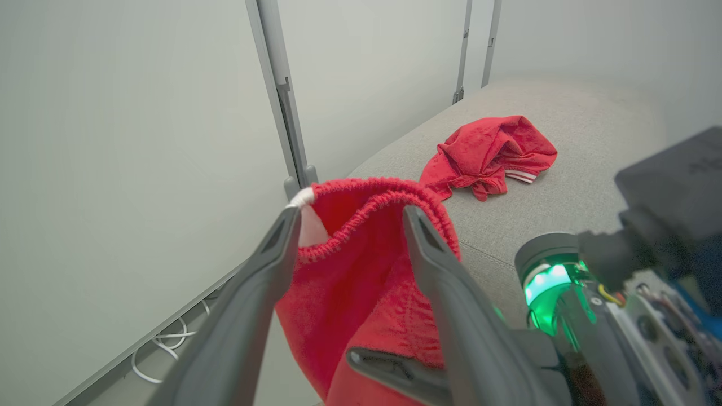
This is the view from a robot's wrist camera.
the surface at x=362, y=353 further from lens than the seat located at x=593, y=130
(Y/N)
N.

Looking at this photo, what's the depth of the surface at x=480, y=73 in mm? Leave out the unit.
1364

distance camera the surface at x=647, y=312
Give it in mm. Leave out the unit.
93

Give me the range from the camera to the surface at x=538, y=270. Give it in mm. Leave out the unit.
145

How far would I have to move to get from the seat located at x=593, y=130 to the surface at x=362, y=353 in a straight line in mm? Leave out the unit.
728

